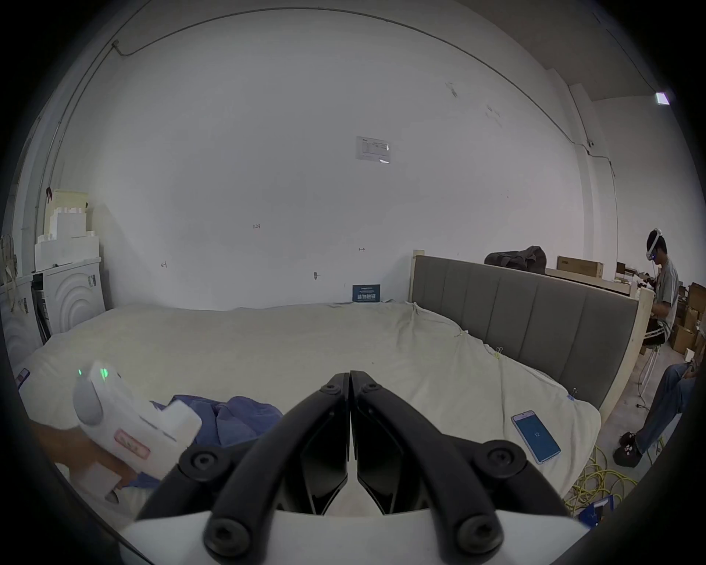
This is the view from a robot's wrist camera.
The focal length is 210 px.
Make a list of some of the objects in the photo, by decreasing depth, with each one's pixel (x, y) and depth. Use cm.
- black bag: [533, 259]; 72.7 cm
- blue cloth: [239, 419]; 32.2 cm

